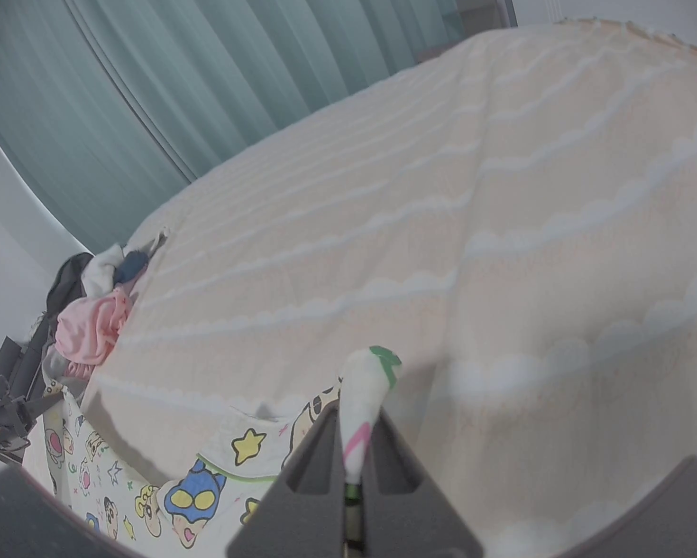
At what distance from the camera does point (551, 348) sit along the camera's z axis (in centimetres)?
9.7

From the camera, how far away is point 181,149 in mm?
1139

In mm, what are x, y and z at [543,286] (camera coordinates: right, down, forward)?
(107, 5, 114)

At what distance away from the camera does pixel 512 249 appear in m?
0.135

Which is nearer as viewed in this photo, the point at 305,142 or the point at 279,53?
the point at 305,142

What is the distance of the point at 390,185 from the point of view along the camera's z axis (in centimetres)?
24.7

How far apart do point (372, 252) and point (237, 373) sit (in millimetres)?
148

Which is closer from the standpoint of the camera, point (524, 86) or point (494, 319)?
point (494, 319)

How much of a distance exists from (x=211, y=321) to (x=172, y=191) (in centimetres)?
160.9

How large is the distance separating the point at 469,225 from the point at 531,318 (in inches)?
3.17

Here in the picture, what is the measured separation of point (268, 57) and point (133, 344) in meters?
1.231

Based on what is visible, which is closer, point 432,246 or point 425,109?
point 432,246

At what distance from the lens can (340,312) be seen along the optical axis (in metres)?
0.176

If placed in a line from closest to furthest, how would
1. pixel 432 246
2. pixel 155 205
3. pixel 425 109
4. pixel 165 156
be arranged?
pixel 432 246 → pixel 425 109 → pixel 165 156 → pixel 155 205

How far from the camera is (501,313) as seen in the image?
119 millimetres

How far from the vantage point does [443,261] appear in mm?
160

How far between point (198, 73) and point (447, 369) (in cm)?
148.8

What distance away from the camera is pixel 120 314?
36.2cm

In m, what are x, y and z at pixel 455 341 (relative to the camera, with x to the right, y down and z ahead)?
(0.058, 0.034, 0.124)

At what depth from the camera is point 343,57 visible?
86.7 cm

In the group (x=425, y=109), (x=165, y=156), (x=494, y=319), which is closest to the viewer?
(x=494, y=319)

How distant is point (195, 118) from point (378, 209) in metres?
1.390

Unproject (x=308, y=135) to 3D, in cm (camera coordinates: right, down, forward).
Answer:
(-10.5, -37.5, 58.2)
